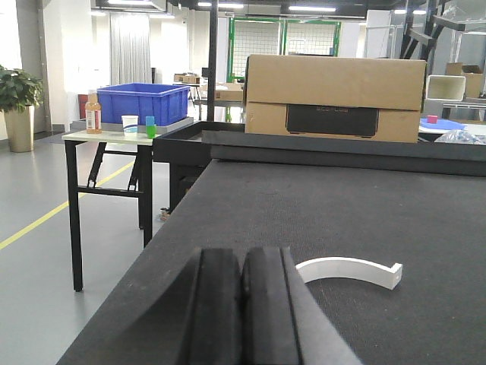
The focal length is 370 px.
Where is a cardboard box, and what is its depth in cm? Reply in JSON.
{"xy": [334, 99], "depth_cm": 106.6}
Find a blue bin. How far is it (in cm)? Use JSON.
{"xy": [143, 103], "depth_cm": 185.9}
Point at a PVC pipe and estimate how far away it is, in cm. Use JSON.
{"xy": [349, 269], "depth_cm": 47.0}
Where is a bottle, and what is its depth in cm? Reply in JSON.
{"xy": [93, 113], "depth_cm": 177.8}
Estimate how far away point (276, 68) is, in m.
1.07
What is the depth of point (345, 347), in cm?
7.3
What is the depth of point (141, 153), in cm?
169.6
